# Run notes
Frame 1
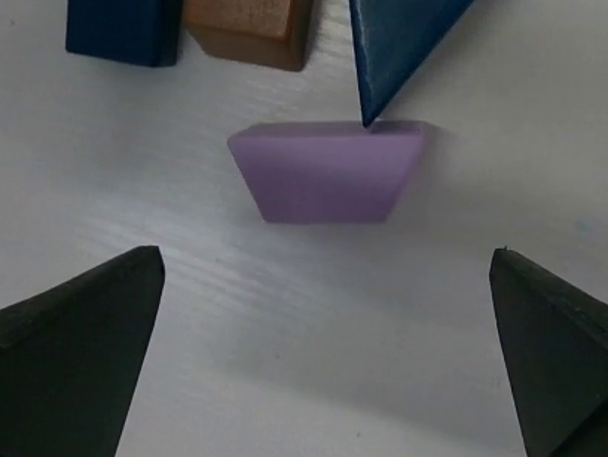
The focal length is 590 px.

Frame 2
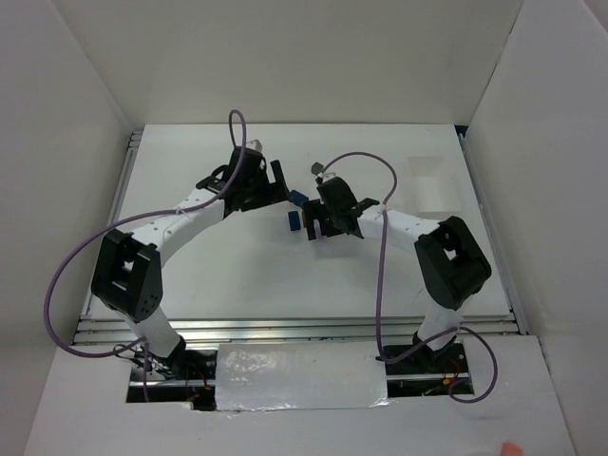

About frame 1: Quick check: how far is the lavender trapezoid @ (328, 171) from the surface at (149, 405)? The real-world distance between the lavender trapezoid @ (328, 171) and the surface at (149, 405) is approximately 0.124 m.
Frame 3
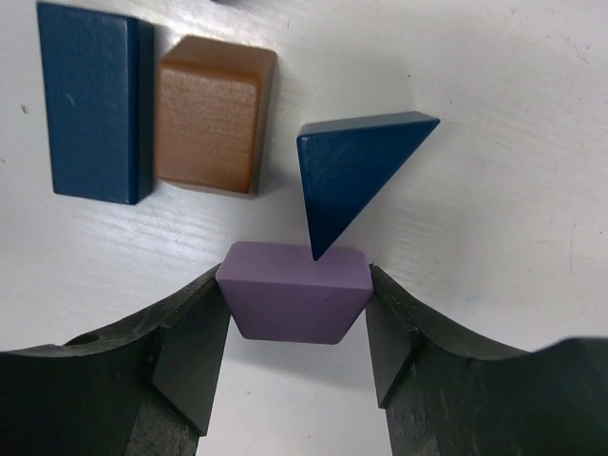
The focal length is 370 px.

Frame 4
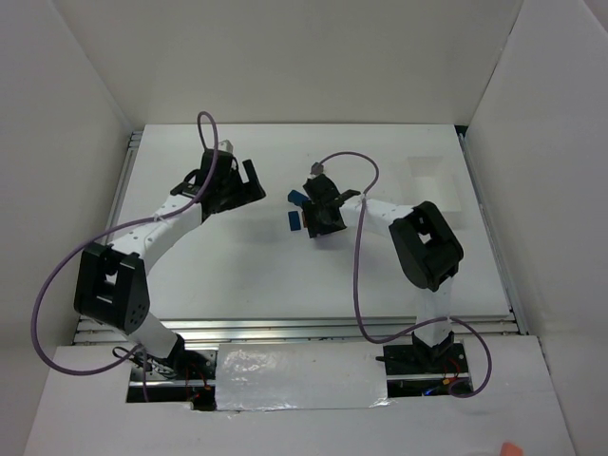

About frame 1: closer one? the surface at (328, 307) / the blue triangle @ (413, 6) Looking at the surface at (328, 307) and the blue triangle @ (413, 6), what sits nearer the lens is the blue triangle @ (413, 6).
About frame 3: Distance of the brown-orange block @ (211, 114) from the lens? The distance from the camera to the brown-orange block @ (211, 114) is 0.108 m.
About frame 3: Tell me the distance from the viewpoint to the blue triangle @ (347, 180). The camera sees the blue triangle @ (347, 180) at a depth of 0.110 m.
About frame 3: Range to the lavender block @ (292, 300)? The distance between the lens and the lavender block @ (292, 300) is 0.127 m.
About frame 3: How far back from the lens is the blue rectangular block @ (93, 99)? The z-distance from the camera to the blue rectangular block @ (93, 99) is 0.115 m.
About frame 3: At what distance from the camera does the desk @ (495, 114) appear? Measured from the camera, the desk @ (495, 114) is 0.131 m away.
